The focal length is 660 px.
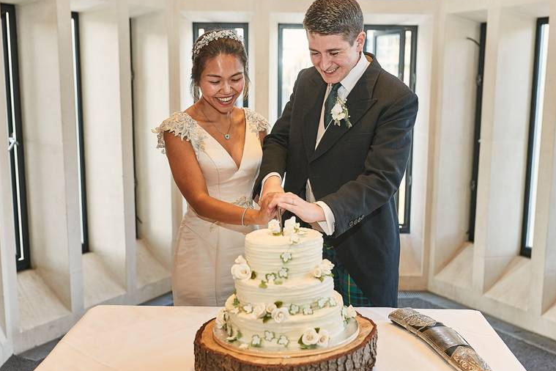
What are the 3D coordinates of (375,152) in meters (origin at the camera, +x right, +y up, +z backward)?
(0.34, 0.11, -2.27)

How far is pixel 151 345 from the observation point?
1.98m

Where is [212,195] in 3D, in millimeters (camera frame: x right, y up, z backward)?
(-276, -42, -2766)

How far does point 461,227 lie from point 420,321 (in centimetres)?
336

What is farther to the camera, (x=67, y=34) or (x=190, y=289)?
(x=67, y=34)

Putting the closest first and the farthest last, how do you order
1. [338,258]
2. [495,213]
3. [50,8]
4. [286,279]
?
[286,279], [338,258], [50,8], [495,213]

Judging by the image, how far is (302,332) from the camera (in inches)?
64.5

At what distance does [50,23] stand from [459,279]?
3.38 m

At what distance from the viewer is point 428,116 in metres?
5.03

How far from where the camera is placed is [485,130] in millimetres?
4620

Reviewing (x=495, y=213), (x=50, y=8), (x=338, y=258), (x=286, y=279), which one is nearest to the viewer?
(x=286, y=279)

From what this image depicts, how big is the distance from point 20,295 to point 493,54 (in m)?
3.52

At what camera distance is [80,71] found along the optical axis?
15.5 feet

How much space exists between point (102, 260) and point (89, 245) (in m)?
0.18

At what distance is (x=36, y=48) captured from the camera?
416cm

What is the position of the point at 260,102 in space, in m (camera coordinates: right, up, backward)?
(-0.13, 0.62, -4.92)

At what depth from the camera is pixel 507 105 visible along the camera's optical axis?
460cm

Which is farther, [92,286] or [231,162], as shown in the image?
[92,286]

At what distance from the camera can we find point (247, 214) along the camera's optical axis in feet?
8.26

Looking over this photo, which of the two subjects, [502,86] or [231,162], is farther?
[502,86]

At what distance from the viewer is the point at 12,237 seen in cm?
378

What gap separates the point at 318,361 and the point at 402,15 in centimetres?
385

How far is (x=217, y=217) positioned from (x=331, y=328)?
1017mm
